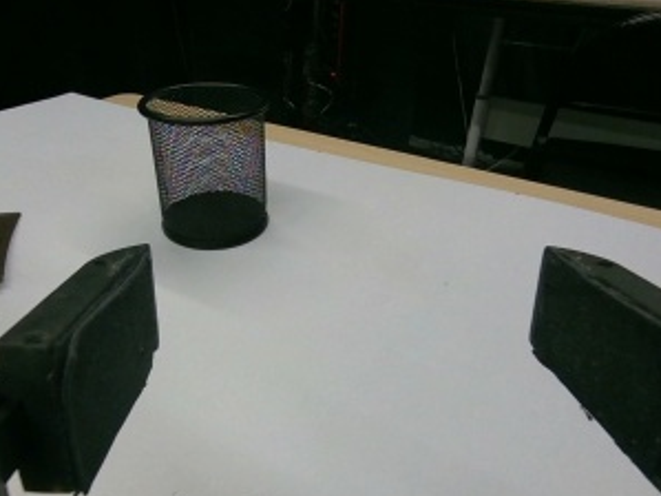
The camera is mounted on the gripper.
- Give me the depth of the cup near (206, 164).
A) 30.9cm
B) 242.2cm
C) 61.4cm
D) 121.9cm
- A
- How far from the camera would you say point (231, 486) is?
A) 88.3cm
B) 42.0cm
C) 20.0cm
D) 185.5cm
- C
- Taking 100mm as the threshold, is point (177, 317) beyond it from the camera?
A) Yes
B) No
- A
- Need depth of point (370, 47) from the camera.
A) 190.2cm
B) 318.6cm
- A
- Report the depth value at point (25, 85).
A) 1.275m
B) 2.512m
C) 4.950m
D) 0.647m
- A
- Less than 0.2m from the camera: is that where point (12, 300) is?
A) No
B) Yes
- A
